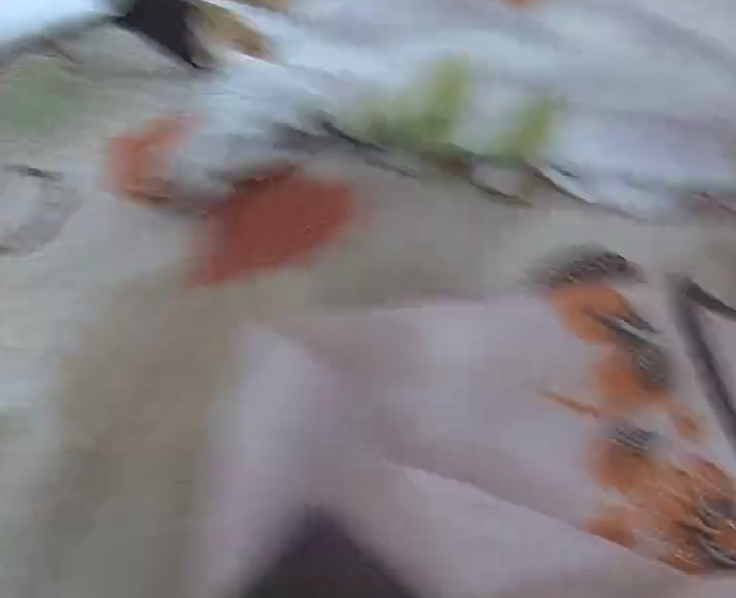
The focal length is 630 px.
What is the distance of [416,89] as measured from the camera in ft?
1.05

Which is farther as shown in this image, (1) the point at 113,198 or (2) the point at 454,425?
(1) the point at 113,198

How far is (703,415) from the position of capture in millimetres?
215

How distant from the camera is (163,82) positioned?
501mm

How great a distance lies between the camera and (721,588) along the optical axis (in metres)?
0.16

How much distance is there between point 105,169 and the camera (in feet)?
1.29

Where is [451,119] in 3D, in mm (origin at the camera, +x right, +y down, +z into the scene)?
(44, -95, 318)

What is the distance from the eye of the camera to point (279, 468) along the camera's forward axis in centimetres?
18.7

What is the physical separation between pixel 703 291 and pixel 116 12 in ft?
1.72

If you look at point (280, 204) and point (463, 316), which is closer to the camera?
point (463, 316)

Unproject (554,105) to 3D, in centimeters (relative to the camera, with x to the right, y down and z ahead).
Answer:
(9.3, -10.2, 29.9)

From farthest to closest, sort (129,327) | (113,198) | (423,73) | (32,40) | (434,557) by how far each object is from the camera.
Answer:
(32,40), (113,198), (423,73), (129,327), (434,557)

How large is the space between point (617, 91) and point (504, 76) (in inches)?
2.19

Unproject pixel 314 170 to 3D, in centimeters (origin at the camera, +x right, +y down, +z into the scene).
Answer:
(-2.8, -7.3, 35.0)

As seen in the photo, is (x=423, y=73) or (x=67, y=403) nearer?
(x=67, y=403)

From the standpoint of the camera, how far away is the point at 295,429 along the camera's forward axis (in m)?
0.20

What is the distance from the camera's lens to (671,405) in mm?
220

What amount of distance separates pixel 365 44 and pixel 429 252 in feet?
0.42

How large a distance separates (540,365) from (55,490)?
0.20 metres

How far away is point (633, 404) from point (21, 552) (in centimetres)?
24.6

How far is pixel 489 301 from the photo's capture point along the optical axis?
0.887ft

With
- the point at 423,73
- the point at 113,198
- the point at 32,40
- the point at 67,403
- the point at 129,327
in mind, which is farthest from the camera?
the point at 32,40

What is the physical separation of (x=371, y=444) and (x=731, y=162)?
0.787 ft
